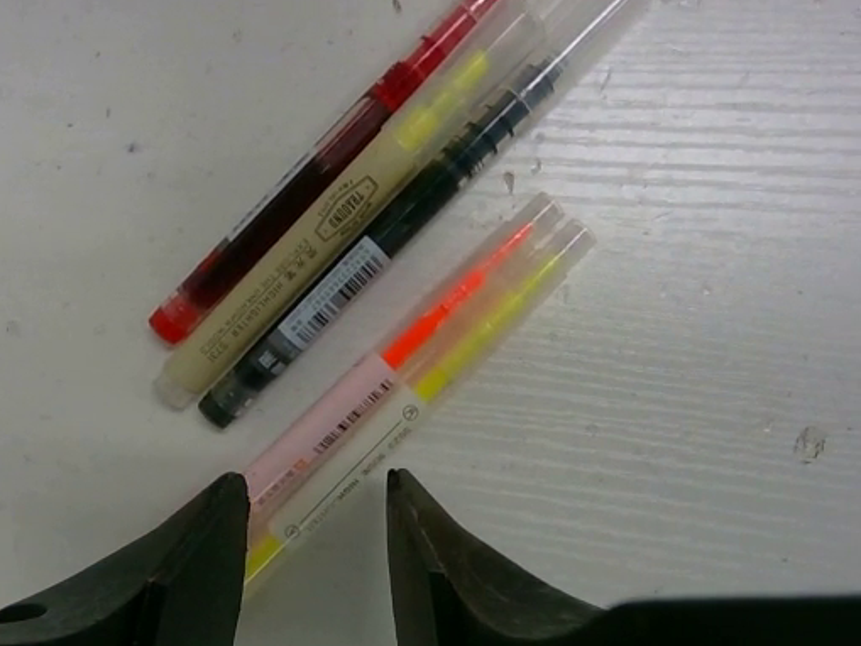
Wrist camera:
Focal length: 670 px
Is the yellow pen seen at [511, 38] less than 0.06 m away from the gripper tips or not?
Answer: Nope.
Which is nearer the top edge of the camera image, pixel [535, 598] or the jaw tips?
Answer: The jaw tips.
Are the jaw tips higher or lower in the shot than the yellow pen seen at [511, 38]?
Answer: Lower.
